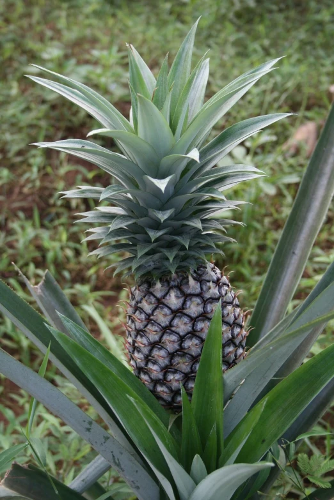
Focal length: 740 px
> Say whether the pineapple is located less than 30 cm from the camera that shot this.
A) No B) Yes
A) No
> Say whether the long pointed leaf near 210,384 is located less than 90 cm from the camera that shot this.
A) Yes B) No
A) Yes
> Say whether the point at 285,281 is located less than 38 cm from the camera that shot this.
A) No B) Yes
A) No
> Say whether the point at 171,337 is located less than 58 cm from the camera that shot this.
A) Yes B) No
B) No
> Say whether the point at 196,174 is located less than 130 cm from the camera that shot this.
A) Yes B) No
A) Yes
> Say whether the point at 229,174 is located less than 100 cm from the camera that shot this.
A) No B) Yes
B) Yes
